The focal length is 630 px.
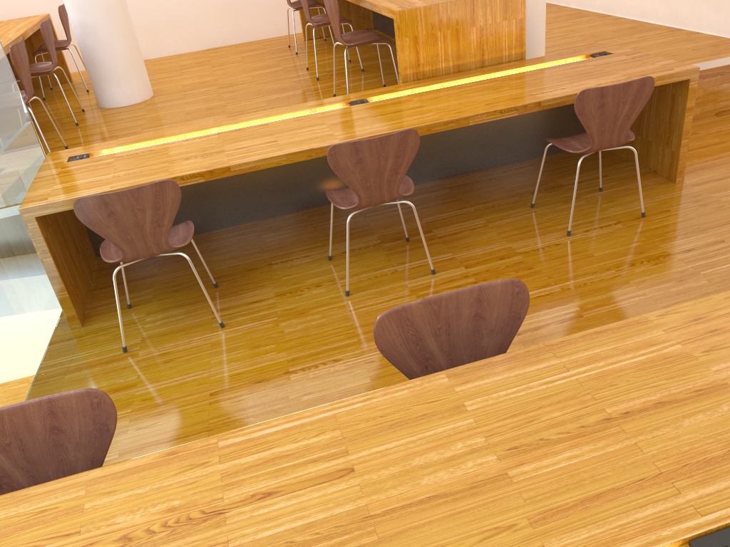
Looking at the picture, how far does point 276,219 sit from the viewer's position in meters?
3.62

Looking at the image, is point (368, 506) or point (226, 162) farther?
point (226, 162)

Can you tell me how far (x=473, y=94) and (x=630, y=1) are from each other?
10.0 feet

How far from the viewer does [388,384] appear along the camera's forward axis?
2.27 metres

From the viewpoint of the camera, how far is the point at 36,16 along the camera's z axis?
5.51 meters

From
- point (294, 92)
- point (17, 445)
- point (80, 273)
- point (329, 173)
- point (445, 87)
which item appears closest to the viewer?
point (17, 445)

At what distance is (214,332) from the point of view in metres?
2.70

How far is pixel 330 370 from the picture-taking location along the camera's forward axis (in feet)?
7.83

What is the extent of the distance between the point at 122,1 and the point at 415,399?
14.5ft

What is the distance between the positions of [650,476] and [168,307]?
232 centimetres

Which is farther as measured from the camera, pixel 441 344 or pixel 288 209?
pixel 288 209

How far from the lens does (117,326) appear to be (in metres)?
2.84

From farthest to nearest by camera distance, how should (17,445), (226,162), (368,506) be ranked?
(226,162)
(17,445)
(368,506)

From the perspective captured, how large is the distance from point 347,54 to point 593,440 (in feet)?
16.1

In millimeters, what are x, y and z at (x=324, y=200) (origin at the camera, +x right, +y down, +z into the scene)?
(-235, -426, 3685)

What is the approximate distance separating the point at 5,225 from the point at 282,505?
6.74ft

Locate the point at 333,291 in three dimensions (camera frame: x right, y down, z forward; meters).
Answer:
(-0.14, 0.08, 2.87)

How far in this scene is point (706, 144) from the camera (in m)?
3.79

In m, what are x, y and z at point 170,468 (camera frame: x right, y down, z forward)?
(-0.38, 0.38, 1.23)

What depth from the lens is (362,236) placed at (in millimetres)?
3308

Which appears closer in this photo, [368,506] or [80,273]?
[368,506]

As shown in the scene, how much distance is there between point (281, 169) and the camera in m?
3.53

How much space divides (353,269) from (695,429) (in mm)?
2001
